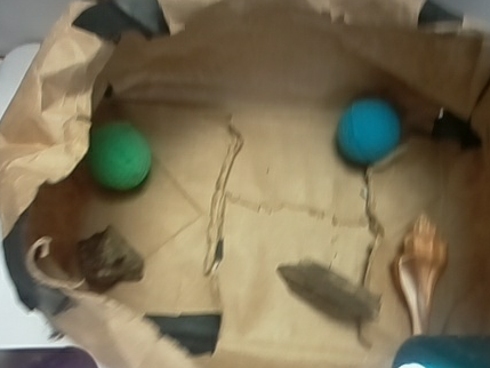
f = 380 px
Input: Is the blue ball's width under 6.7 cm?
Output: yes
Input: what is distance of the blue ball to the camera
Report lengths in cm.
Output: approx. 23.5 cm
